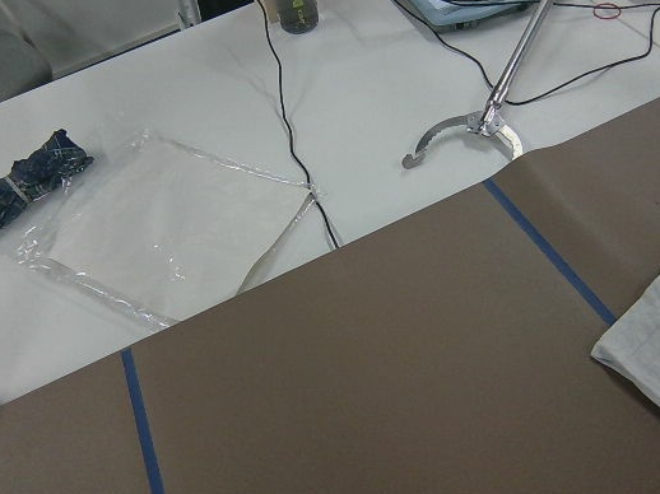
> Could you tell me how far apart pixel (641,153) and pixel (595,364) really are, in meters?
0.25m
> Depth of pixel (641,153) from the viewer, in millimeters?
600mm
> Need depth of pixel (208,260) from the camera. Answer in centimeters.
75cm
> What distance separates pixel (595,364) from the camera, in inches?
19in
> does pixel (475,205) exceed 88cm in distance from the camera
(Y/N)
N
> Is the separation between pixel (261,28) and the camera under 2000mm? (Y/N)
Y
